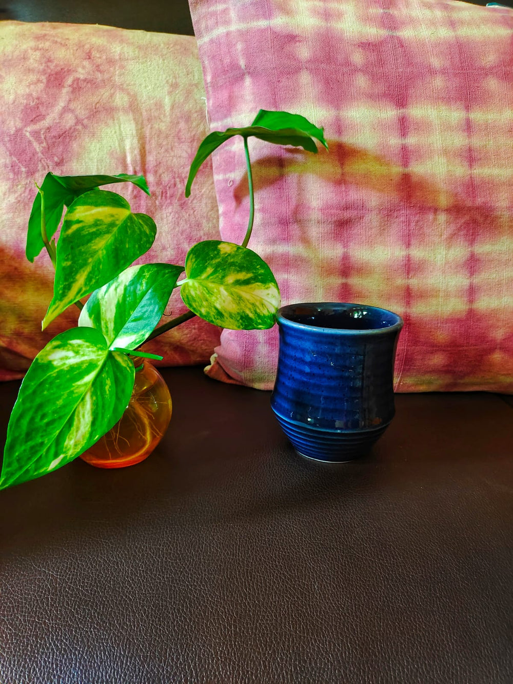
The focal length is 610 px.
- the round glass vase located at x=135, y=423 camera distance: 383 mm.
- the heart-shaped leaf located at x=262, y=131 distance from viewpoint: 414 mm.
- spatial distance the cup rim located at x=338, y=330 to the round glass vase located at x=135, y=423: 140 mm.
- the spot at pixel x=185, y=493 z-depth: 372 mm.
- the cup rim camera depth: 371 mm.
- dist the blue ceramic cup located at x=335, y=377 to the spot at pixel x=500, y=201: 206 mm.
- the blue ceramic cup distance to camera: 378 mm.
